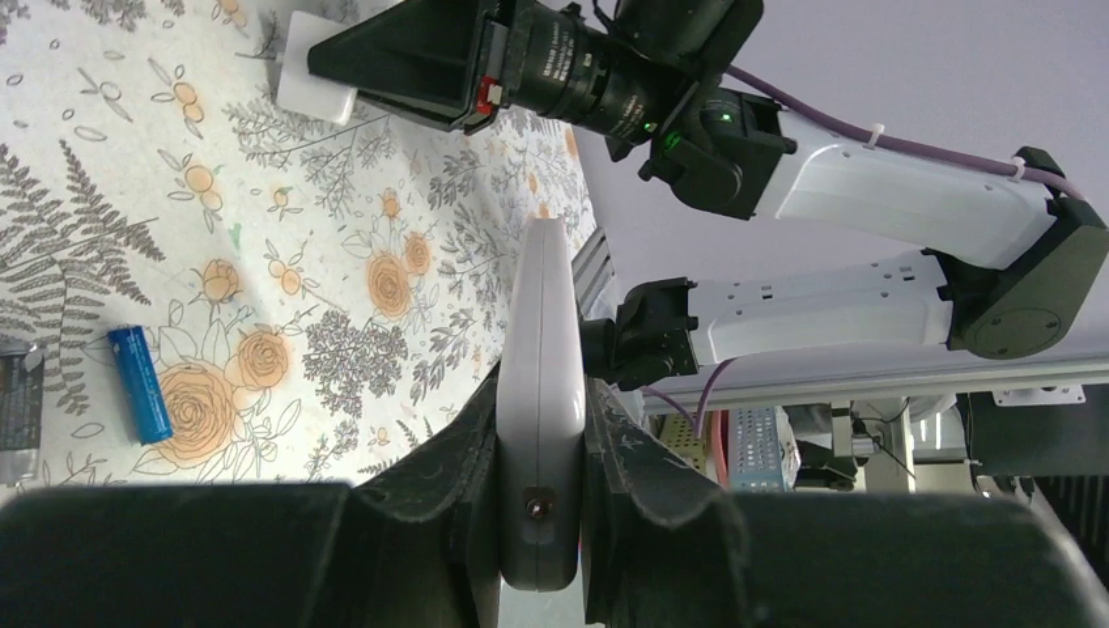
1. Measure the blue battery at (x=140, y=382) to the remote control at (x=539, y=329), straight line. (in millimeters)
162
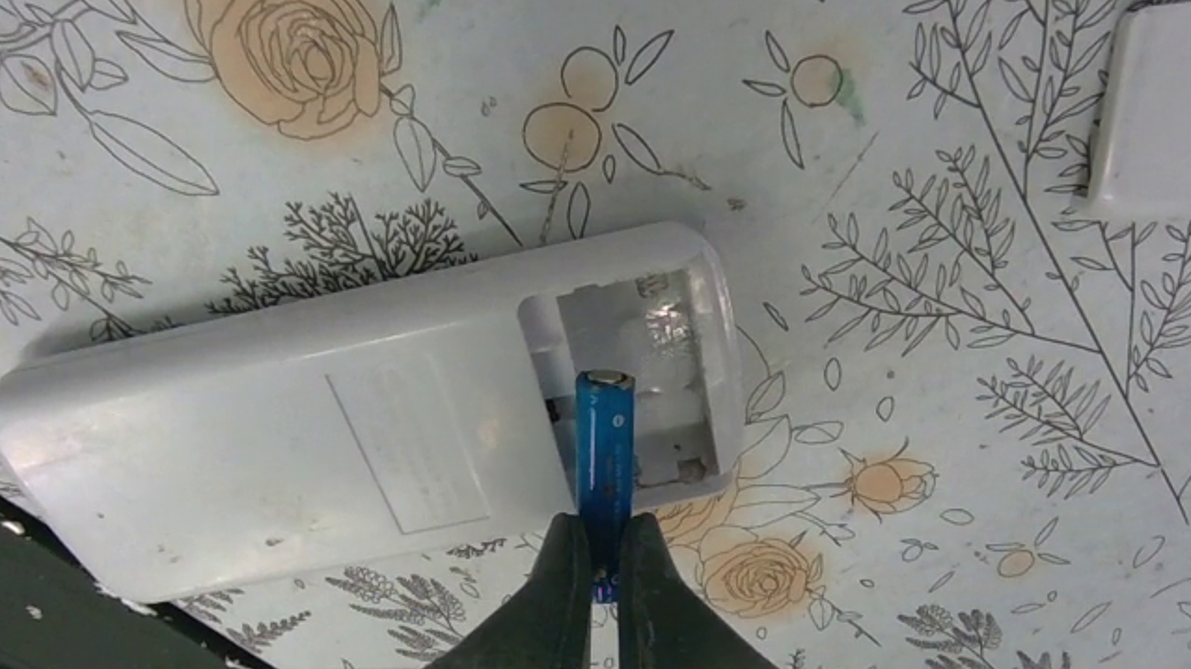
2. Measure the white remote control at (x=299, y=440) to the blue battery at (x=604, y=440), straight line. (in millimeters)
54
